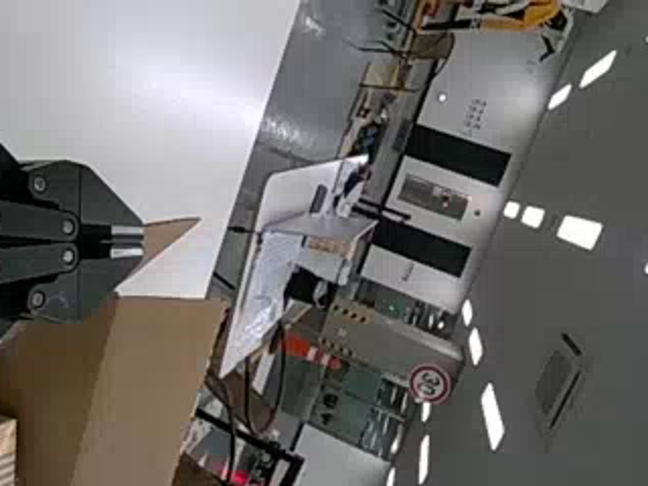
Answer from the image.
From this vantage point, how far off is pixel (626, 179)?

about 422.8 cm

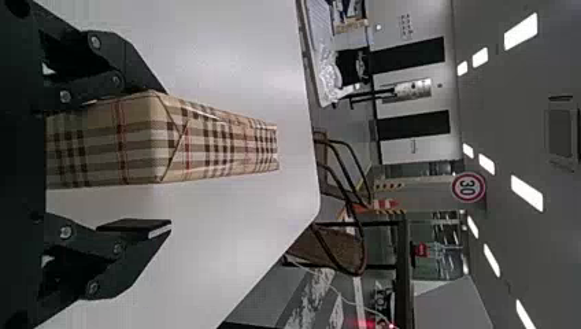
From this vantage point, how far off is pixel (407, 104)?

about 946.4 cm

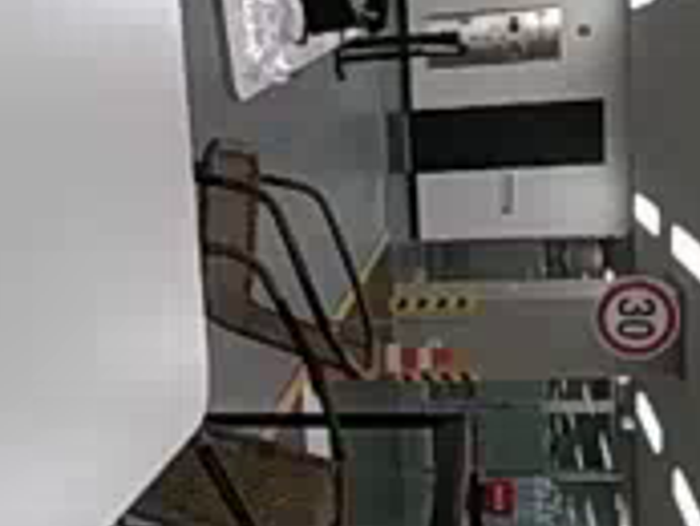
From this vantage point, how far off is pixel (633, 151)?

about 995.6 cm

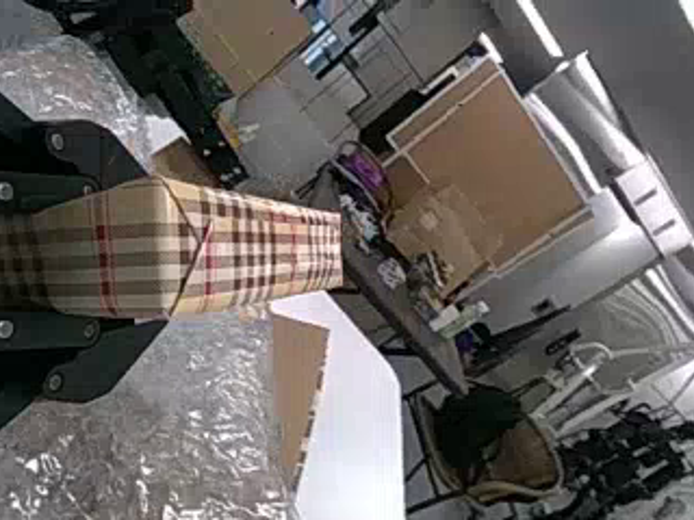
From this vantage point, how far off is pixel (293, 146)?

about 332.3 cm

